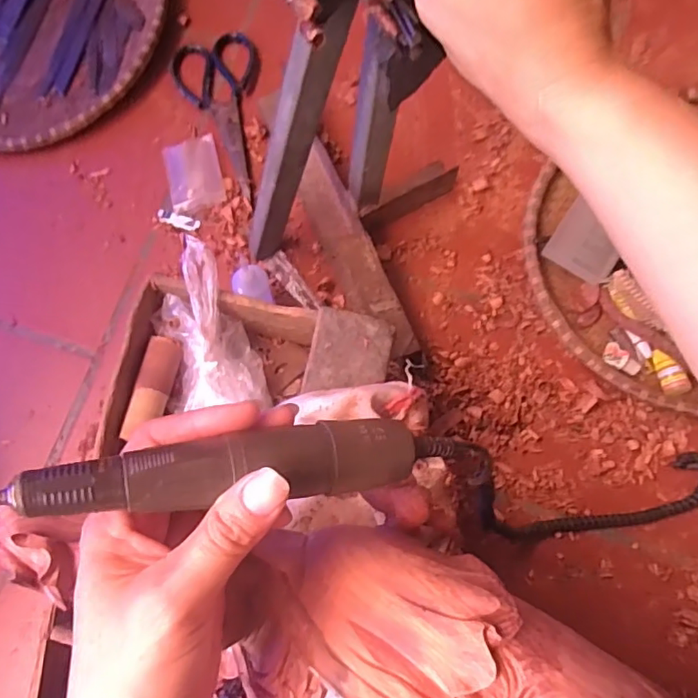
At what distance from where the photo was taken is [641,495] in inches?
20.10

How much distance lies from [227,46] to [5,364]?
17.08 inches

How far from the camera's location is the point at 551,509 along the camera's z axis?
1.664 feet

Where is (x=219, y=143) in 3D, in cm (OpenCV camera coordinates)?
(-14.5, -21.4, 63.7)

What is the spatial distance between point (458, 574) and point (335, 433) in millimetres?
87

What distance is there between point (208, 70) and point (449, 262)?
1.153ft

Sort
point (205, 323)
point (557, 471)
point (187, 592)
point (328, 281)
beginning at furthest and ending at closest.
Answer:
point (328, 281)
point (557, 471)
point (205, 323)
point (187, 592)

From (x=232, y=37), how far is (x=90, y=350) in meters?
0.391

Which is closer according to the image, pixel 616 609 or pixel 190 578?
pixel 190 578

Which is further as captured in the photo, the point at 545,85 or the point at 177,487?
the point at 545,85

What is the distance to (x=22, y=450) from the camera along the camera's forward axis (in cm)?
52.4

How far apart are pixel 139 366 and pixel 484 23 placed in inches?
13.58

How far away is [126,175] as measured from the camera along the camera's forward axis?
636 millimetres

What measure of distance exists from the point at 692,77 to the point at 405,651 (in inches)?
26.64

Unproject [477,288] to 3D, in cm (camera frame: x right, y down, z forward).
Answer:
(12.7, -5.2, 59.0)

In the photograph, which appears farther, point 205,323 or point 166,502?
point 205,323

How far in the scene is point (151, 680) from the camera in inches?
6.12

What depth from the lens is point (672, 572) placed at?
484mm

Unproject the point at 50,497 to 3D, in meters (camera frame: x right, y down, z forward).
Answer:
(-0.099, 0.049, 0.166)

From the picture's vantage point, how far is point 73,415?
53.9cm

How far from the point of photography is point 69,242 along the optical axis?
23.72 inches

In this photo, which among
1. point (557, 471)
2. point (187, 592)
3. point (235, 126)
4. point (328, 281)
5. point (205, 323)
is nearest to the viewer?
point (187, 592)

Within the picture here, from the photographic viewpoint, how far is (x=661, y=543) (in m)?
0.496
